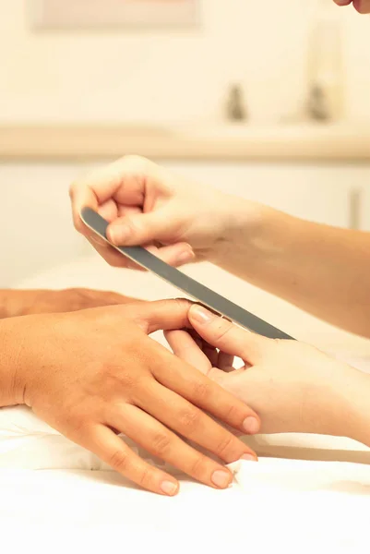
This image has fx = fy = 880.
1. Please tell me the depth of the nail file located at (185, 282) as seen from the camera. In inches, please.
Somewhere near 22.2 in.
